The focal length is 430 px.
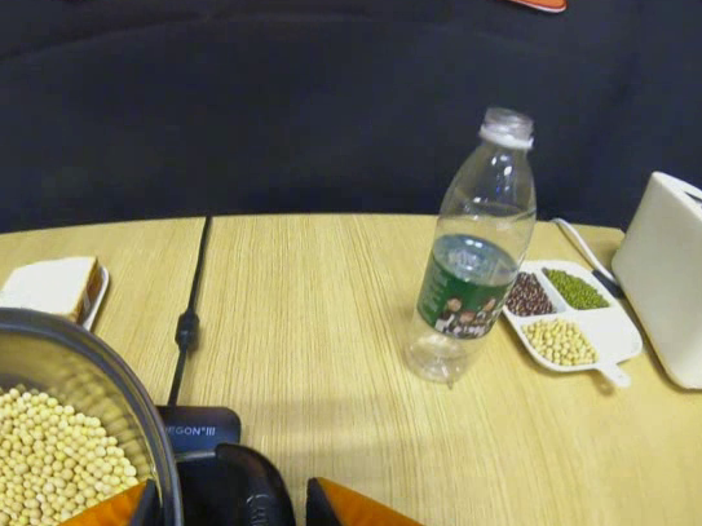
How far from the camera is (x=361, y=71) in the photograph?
46.3cm

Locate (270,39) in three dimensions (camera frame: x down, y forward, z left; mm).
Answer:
(-288, 416, 63)

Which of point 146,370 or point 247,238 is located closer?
point 146,370

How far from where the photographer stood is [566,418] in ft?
0.923

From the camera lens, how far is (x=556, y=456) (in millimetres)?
252

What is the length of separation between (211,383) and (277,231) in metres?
0.223

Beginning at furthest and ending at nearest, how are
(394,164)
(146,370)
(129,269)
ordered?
(394,164), (129,269), (146,370)

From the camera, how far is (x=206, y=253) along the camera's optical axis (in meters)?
0.399

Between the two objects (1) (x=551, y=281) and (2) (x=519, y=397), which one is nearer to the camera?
(2) (x=519, y=397)

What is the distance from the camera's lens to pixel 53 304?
10.79 inches

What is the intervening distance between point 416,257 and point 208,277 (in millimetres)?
205

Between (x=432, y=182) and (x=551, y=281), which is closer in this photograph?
(x=551, y=281)

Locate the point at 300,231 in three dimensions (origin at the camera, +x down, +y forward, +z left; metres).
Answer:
(-0.038, 0.452, 0.052)

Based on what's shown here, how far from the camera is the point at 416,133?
51.4 centimetres

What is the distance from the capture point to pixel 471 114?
511 millimetres

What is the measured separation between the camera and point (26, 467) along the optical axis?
5.46 inches

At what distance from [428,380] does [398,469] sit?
83 millimetres

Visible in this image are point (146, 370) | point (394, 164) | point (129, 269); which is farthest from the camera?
point (394, 164)

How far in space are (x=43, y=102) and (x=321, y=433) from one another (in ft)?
1.552

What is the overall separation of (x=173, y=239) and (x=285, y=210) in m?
0.164

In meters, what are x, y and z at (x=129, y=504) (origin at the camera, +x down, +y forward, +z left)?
(0.082, 0.096, 0.063)

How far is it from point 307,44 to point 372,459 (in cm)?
46.2

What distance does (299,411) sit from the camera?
0.264m
